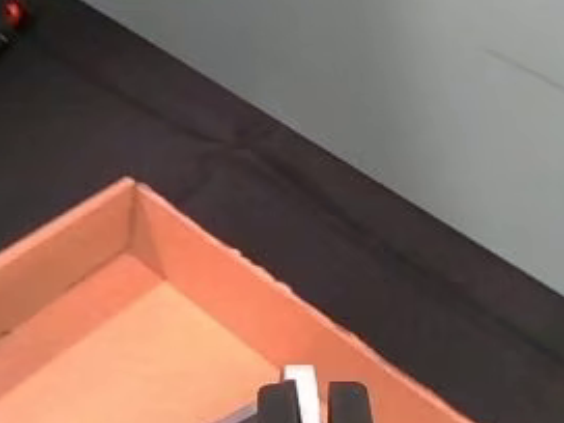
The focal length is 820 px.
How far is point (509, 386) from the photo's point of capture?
356 mm

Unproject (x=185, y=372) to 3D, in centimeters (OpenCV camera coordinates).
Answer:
(-3.8, 6.2, 32.6)

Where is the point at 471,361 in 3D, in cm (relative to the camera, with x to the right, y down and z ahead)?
(8.1, 6.3, 36.1)

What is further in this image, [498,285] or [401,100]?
[401,100]

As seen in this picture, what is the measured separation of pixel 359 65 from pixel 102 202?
0.46 metres

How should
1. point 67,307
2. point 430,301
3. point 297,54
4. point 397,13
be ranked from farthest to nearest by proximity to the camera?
point 297,54
point 397,13
point 430,301
point 67,307

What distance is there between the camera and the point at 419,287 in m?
0.38

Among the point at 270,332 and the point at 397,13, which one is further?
the point at 397,13

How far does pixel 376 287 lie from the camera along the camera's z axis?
37.9 centimetres

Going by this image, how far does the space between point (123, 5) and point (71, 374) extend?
0.66 m

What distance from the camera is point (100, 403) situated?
0.31 metres

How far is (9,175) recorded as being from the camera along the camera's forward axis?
382mm

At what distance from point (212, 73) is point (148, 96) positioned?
1.409 ft

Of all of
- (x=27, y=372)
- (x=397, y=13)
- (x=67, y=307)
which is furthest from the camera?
(x=397, y=13)

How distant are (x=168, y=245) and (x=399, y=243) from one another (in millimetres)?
119

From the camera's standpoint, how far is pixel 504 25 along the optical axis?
25.03 inches

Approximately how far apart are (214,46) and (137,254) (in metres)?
0.52

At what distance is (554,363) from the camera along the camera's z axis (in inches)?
14.54

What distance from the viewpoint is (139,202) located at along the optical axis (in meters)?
0.34

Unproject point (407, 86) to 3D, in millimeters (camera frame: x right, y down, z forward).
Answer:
(111, -112, 721)

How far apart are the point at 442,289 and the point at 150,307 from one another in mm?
135

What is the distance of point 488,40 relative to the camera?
65.1 centimetres

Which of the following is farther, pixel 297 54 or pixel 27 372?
pixel 297 54
